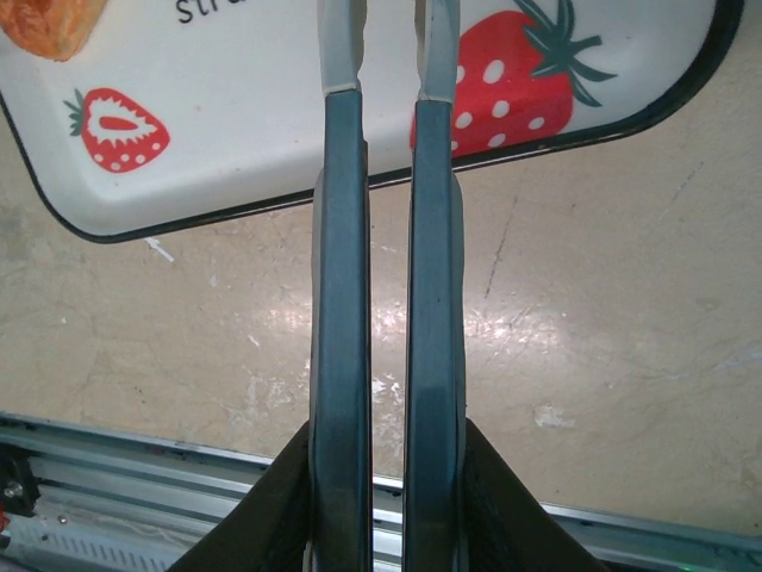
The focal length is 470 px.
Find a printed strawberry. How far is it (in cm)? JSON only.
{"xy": [123, 137], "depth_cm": 26.4}
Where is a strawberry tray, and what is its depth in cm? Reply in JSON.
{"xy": [181, 122], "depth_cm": 25.1}
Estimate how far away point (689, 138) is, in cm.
19.2
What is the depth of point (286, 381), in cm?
29.4
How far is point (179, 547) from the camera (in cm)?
38.3
